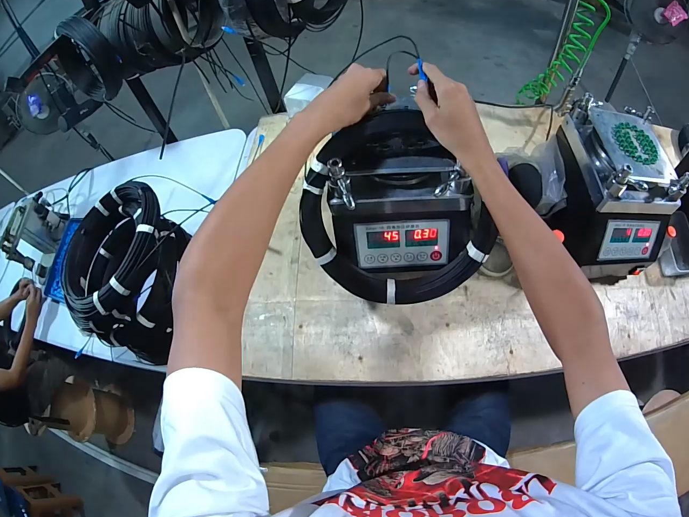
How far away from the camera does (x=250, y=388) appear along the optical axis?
1.263m

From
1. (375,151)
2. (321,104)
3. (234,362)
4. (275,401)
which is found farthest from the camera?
(275,401)

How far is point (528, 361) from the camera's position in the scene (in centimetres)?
54.6

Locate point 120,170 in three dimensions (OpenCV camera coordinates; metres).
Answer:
(-0.882, -0.338, 1.043)

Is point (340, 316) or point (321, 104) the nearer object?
point (321, 104)

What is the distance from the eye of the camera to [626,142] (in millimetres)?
402

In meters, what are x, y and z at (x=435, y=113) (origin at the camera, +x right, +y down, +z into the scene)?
(0.110, -0.181, 0.374)

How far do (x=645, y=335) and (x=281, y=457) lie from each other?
1493 millimetres

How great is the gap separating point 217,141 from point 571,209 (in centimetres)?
102.6

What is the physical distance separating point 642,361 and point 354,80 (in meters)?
1.452

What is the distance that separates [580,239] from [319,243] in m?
0.490

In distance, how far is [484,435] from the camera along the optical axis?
561 millimetres

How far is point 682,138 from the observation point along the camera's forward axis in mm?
638

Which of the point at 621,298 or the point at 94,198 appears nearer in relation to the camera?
the point at 621,298

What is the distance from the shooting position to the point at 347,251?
21.61 inches

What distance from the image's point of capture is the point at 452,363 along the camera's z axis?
1.900 ft

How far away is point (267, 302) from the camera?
27.12 inches

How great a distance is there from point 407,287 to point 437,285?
0.166 ft

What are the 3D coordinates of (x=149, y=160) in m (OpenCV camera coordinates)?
(-0.724, -0.354, 1.028)

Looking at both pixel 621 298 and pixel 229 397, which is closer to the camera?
pixel 229 397

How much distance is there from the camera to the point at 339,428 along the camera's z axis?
63.8 centimetres

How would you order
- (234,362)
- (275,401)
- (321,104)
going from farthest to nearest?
(275,401) > (321,104) > (234,362)

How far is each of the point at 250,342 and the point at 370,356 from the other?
0.825ft
